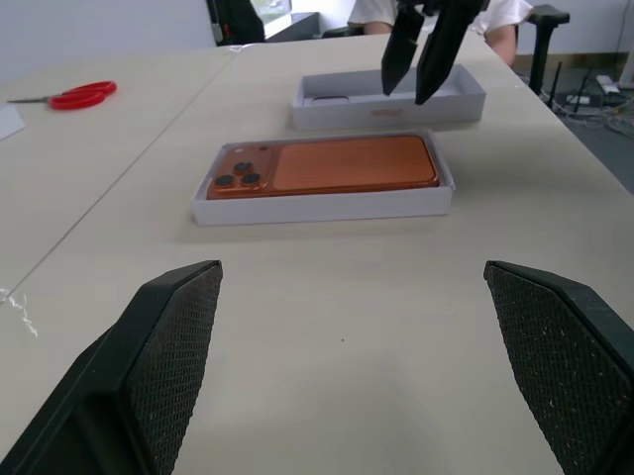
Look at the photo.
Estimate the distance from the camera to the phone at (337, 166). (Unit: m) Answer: Somewhere near 0.277 m.
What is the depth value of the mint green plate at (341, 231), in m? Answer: No mint green plate in view, so I can't say.
